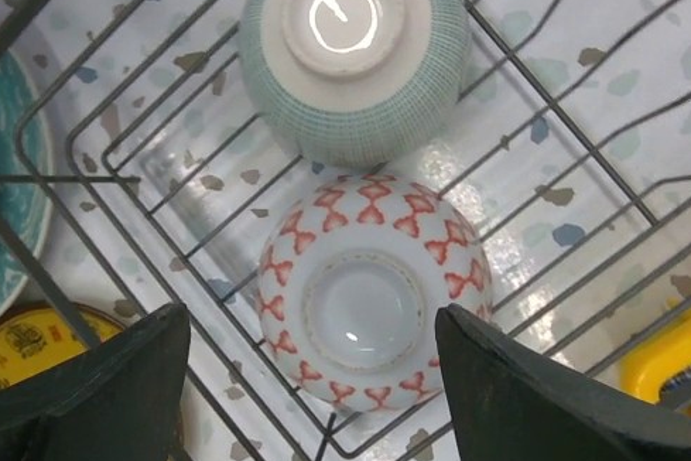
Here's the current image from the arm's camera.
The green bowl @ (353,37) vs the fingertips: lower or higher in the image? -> In the image, the green bowl @ (353,37) appears higher than the fingertips.
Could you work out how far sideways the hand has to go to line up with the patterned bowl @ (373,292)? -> Best guess: 25 mm to the right.
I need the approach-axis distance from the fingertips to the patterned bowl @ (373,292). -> 49 mm forward.
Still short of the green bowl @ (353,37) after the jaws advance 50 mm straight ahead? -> Yep
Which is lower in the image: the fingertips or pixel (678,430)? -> In the image, pixel (678,430) appears lower than the fingertips.
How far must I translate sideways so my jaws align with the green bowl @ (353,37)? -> My estimate is 16 mm to the right.
